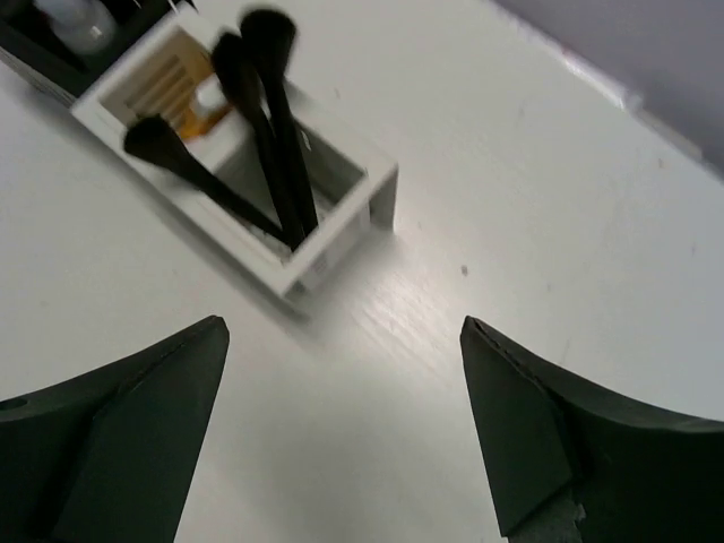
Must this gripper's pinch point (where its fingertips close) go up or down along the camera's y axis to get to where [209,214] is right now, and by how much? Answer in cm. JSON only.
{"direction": "up", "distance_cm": 5.5}

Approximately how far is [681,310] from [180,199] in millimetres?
405

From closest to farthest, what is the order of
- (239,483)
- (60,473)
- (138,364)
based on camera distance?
(60,473) → (138,364) → (239,483)

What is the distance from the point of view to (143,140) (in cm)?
22.6

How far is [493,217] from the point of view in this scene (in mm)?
395

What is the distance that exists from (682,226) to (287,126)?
352mm

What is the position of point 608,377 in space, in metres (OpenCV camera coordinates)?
(0.204, 0.082, 0.365)

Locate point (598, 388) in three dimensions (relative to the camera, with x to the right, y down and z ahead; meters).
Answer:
(0.048, 0.022, 0.089)

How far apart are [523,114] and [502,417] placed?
0.377 m

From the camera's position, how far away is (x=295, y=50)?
437 millimetres

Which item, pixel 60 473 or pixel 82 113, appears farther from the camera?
pixel 82 113

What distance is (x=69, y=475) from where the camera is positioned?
0.231 feet

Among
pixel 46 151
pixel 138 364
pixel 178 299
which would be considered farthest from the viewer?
pixel 46 151

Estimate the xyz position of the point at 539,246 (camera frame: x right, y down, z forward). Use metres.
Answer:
(0.156, -0.028, 0.389)

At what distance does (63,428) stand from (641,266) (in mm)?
428

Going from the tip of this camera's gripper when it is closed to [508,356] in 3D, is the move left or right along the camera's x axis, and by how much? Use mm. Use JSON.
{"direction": "right", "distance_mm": 42}

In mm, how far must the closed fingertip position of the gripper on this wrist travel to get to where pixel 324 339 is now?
235

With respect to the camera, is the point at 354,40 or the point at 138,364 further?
the point at 354,40

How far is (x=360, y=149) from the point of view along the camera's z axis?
0.276 metres

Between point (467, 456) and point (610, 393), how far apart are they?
30.0cm

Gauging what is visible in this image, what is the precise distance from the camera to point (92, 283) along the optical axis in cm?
39.9

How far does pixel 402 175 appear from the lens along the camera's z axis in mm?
406

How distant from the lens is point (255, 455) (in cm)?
36.4

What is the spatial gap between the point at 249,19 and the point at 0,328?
358 millimetres

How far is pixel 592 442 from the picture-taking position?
0.067 meters

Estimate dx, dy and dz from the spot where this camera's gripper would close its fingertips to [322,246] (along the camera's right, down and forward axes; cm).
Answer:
(-1.7, -3.6, 11.1)

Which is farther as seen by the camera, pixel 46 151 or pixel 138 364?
pixel 46 151
